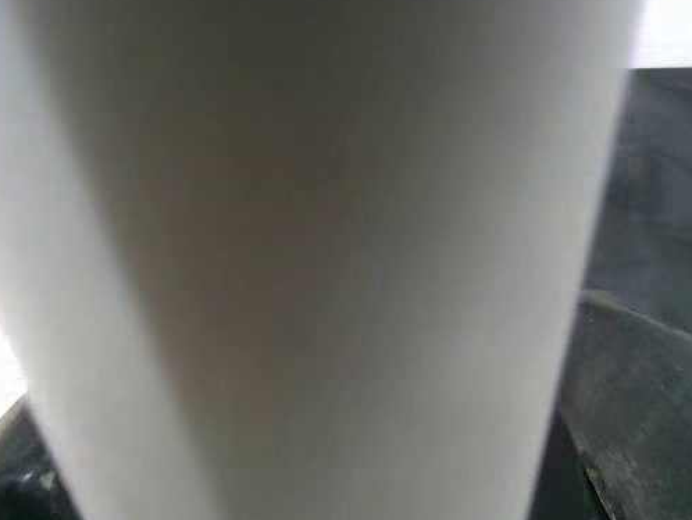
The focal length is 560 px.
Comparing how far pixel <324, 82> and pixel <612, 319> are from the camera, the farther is pixel <612, 319>.
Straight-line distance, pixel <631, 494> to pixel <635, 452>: 5 millimeters.
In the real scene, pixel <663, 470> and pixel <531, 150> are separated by 39 millimeters, point to point.
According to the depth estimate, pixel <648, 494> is 65 millimeters from the camera.
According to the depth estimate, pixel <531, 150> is 68 millimeters from the camera.
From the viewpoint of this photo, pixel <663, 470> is 63 millimeters away.
